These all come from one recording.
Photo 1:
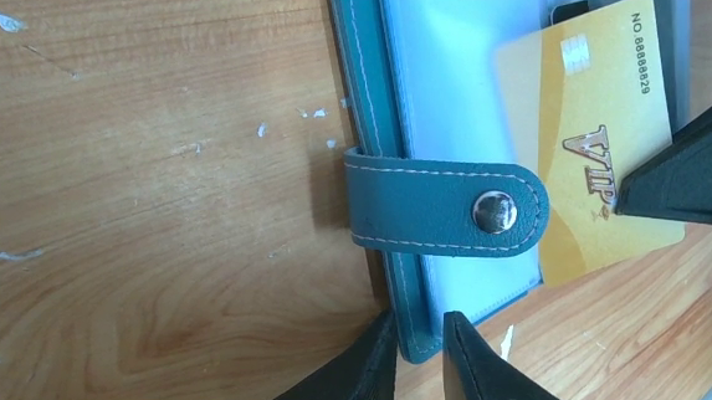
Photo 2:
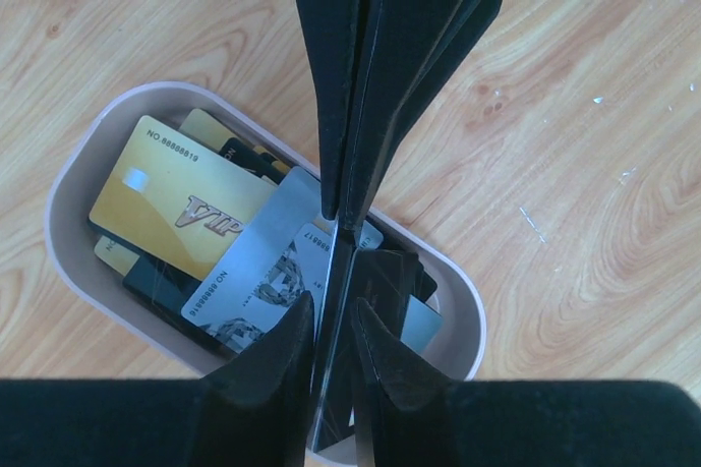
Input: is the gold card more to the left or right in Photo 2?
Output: Left
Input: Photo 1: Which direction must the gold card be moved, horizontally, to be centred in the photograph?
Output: Left
